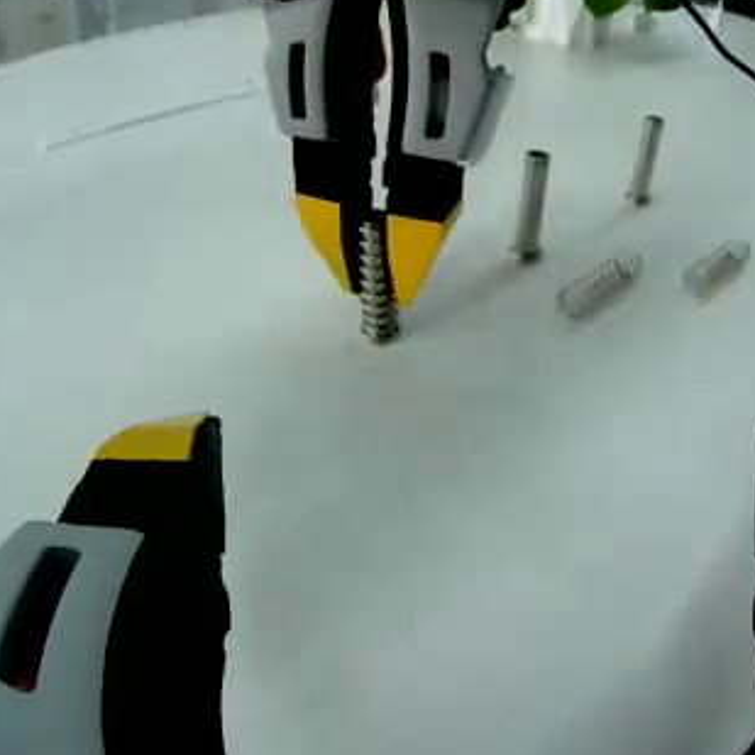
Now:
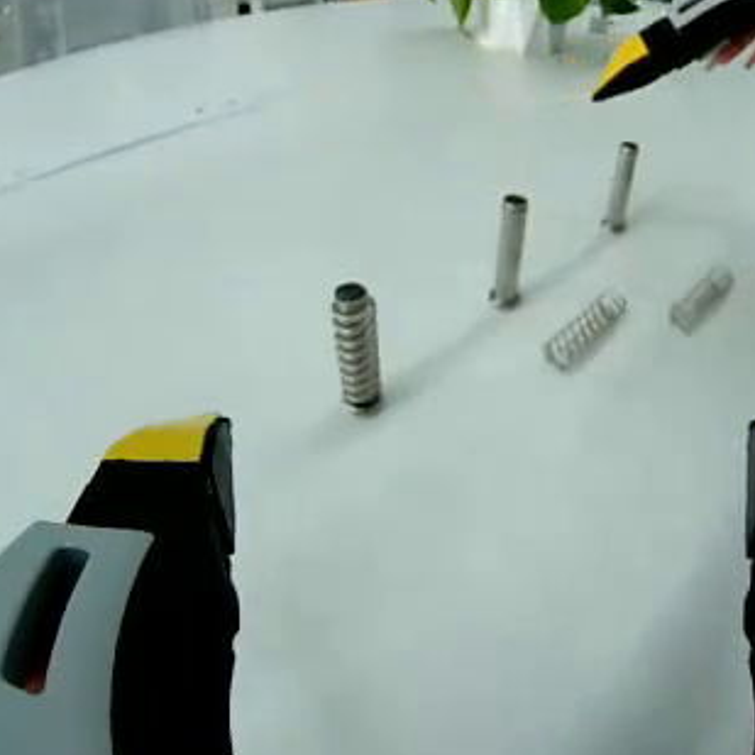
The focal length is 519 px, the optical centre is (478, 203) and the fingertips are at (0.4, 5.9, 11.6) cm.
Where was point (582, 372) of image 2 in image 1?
[594, 324]
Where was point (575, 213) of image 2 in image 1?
[600, 184]
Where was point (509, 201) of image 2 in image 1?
[532, 155]
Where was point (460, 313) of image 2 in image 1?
[480, 265]
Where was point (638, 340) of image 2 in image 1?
[651, 299]
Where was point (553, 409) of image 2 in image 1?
[564, 360]
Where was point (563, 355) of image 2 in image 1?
[575, 305]
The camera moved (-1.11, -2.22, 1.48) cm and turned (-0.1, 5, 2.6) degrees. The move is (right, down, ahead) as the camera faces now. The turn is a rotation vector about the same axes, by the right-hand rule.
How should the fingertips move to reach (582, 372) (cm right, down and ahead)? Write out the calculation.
Match in image 1: (594, 324)
Lens distortion: too large to triangulate
Depth ≈ 21.7 cm
Right of the camera ≈ 4.6 cm
Down from the camera ≈ 7.5 cm
Offset = (right, down, depth) − fingertips = (4.6, 7.5, 21.7) − (0.4, 5.9, 11.6) = (4.2, 1.6, 10.1) cm
Between the fingers? no
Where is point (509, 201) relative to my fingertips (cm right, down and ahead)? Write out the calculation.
Match in image 1: (532, 155)
Lens distortion: small
Without the rotation = (532, 155) rotated by (0.1, -5, -2.6) degrees = (484, 153)
Parallax in y = 153 − 201 = -48 px
Pixels from centre = 153 − 203 = -50 px
Depth = (focal length × move down − pixels from centre × move ahead) / parallax = (519 × (-2.22) − (-50) × 1.48) / (-48) = (-1152.18 − (-74)) / (-48) = -1078.18 / (-48) = 22.5 cm
Right of the camera = (x − centre x) × depth / focal length = (509 − 478) × 22.5 / 519 = 1.3 cm
Down from the camera = (y − centre y) × depth / focal length = (201 − 203) × 22.5 / 519 = -0.1 cm
Offset = (right, down, depth) − fingertips = (1.3, -0.1, 22.5) − (0.4, 5.9, 11.6) = (0.9, -6.0, 10.9) cm
Between the fingers? no
